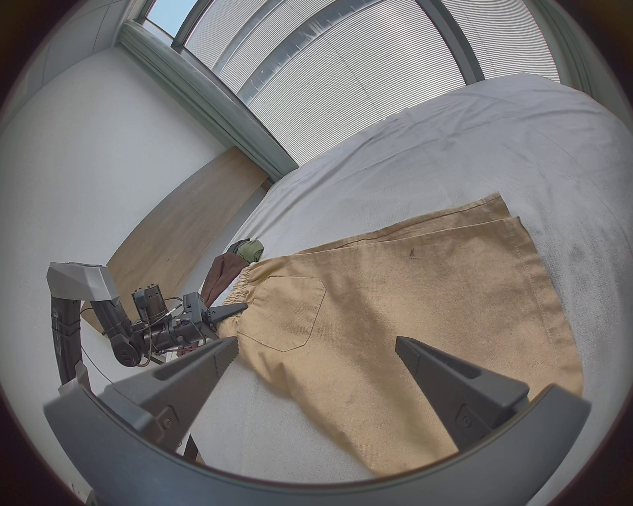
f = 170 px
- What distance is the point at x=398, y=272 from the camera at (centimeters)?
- Measured from the camera, the point at x=398, y=272 is 18.9 cm away.
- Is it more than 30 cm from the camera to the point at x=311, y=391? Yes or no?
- No.
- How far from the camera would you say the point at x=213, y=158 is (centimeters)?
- The distance from the camera to the point at x=213, y=158 is 108.0 cm.
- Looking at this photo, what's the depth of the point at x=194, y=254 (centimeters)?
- The point at x=194, y=254 is at a depth of 83.5 cm.
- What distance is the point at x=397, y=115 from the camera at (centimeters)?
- The depth of the point at x=397, y=115 is 67.0 cm.
